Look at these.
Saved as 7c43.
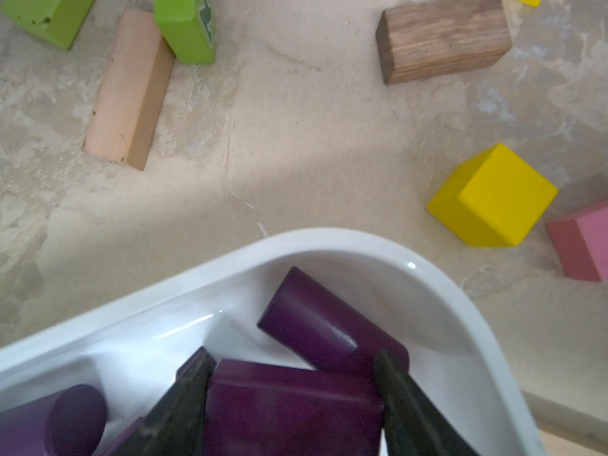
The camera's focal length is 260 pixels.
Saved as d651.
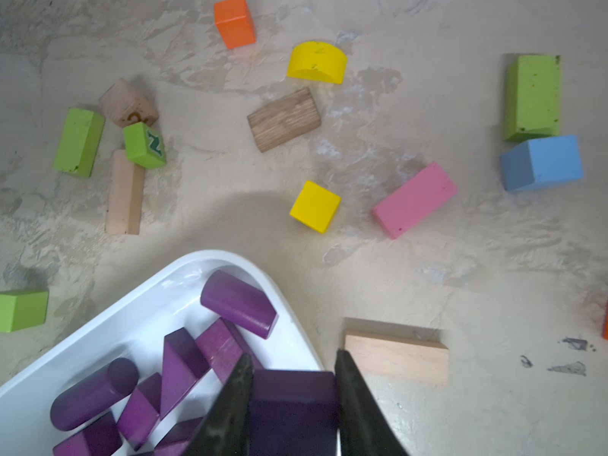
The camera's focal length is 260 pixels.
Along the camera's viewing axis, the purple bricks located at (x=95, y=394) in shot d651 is 204mm out.
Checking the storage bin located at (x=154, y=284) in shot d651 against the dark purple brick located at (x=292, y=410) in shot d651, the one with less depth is the dark purple brick.
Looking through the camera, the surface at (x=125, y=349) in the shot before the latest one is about 132mm away.
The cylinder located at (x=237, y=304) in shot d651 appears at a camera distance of 200mm.
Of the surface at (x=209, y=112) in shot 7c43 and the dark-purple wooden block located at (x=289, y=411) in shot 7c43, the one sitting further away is the surface at (x=209, y=112) in shot 7c43.
